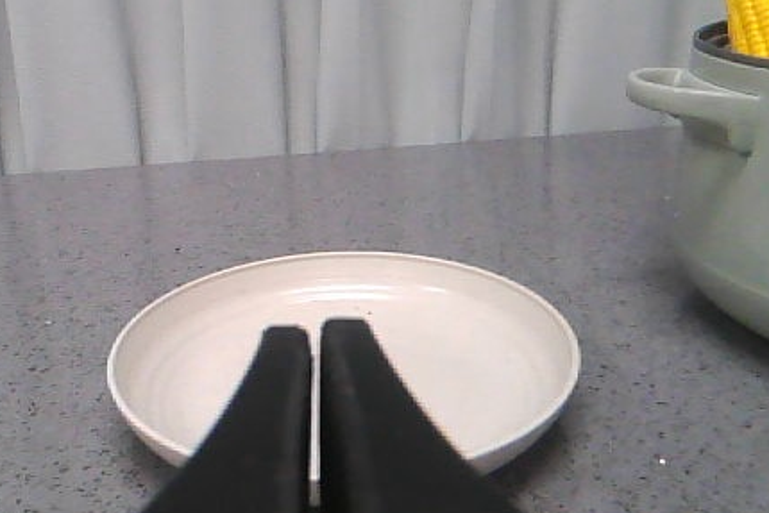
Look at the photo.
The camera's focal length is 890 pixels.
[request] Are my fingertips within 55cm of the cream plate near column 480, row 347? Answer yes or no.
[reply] Yes.
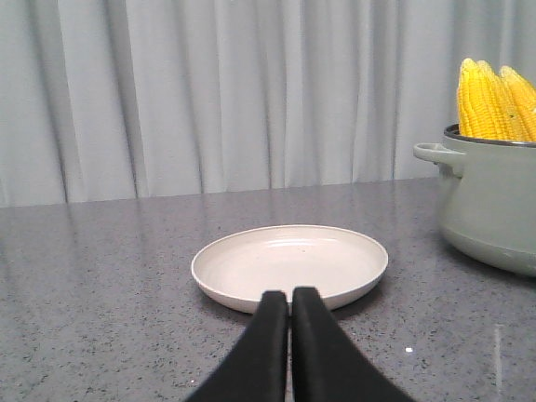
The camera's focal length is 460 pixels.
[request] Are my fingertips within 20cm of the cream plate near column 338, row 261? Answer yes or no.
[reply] No.
